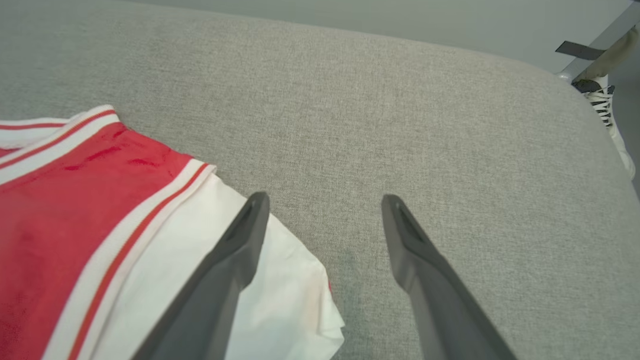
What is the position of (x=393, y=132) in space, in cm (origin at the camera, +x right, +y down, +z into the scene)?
(5.1, -3.3, 20.1)

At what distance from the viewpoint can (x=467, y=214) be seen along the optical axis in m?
0.182

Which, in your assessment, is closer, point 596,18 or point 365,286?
point 365,286

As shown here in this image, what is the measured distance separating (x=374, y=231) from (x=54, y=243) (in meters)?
0.157

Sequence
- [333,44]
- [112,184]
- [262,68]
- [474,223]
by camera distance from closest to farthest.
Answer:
[112,184] < [474,223] < [262,68] < [333,44]

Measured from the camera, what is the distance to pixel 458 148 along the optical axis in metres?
0.204

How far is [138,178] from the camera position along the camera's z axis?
0.156 m

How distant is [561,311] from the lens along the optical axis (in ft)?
0.546

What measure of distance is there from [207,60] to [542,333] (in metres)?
0.272

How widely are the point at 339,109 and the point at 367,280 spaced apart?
11.4 centimetres

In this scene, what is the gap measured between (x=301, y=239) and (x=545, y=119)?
0.733ft

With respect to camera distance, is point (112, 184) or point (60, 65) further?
point (60, 65)

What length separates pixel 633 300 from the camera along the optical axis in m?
0.179

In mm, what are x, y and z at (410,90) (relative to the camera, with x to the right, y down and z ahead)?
(70, -69, 224)

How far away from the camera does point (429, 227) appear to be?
0.174m

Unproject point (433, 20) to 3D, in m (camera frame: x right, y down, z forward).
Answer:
(0.151, -0.212, 0.382)

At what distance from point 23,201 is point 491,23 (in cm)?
49.3

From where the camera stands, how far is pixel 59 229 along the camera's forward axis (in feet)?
0.434

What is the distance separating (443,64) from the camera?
0.810 feet

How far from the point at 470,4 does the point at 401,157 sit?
0.295 metres

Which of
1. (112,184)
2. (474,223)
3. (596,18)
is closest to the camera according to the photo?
(112,184)

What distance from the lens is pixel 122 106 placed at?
179mm

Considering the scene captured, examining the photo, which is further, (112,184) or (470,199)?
(470,199)
